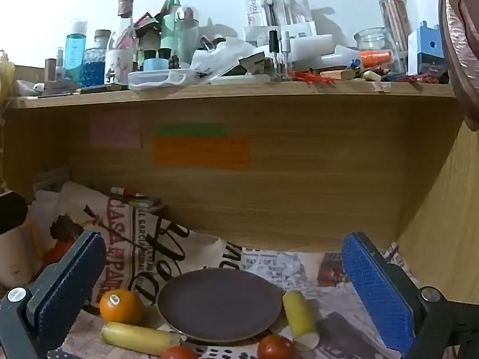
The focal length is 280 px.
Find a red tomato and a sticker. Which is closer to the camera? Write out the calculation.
Red tomato: pixel (275, 352), depth: about 27.1 cm
Sticker: pixel (175, 152), depth: about 57.8 cm
Comparison: 27.1 < 57.8
Answer: red tomato
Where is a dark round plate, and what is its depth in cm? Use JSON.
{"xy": [212, 305], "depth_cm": 40.9}
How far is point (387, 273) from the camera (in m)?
0.074
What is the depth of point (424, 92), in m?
0.255
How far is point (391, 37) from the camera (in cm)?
33.8
